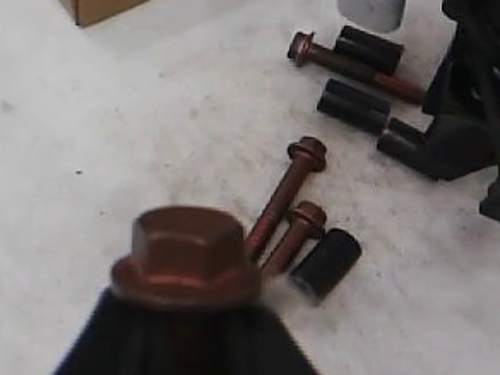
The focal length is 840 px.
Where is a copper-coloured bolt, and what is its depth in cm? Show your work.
Position in the image: (303, 50)
Opposite edges: (291, 42), (414, 103)
Size in the image = √((414 - 291)² + (103 - 42)²) = 137 px
True size ≈ 7.1 cm
Distance from the camera = focal length · true size / size in the image = 840 · 7.1 / 137 = 43.5 cm
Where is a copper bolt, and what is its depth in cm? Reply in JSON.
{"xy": [307, 153], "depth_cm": 40.7}
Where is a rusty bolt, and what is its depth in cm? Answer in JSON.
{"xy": [189, 261], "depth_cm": 10.6}
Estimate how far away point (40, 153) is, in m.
0.41
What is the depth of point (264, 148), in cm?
42.3
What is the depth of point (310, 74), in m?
0.45
